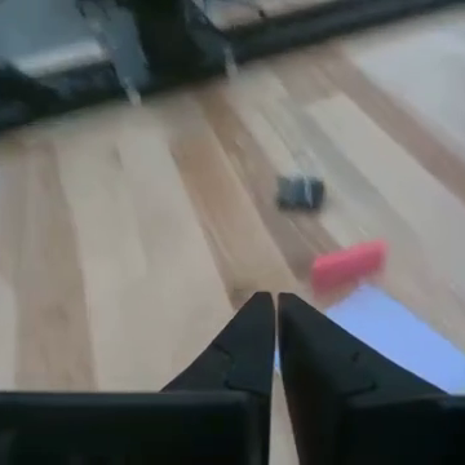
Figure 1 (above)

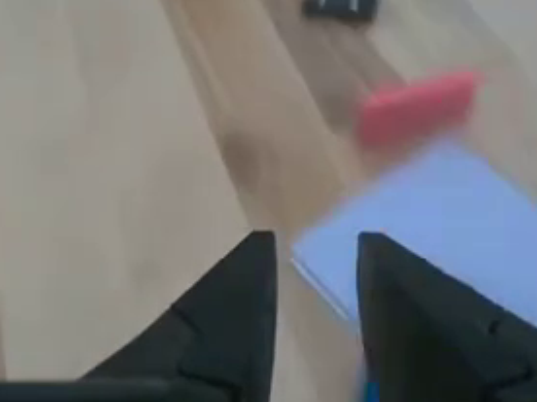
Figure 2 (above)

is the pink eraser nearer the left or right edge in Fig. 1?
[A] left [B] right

B

